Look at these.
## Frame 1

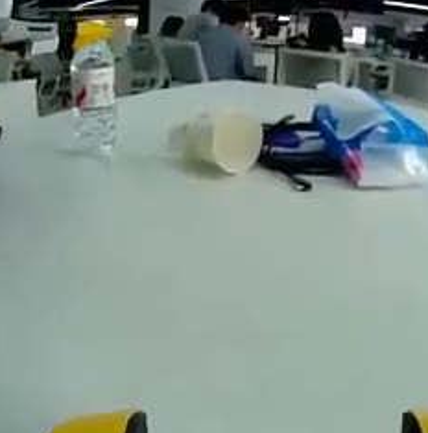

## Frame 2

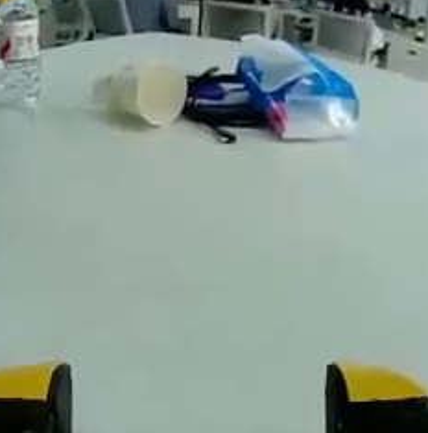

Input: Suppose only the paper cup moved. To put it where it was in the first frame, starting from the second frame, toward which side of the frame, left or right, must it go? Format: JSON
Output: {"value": "right"}
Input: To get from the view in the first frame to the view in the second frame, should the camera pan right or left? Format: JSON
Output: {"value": "right"}
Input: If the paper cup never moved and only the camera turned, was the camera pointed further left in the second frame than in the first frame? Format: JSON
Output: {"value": "no"}
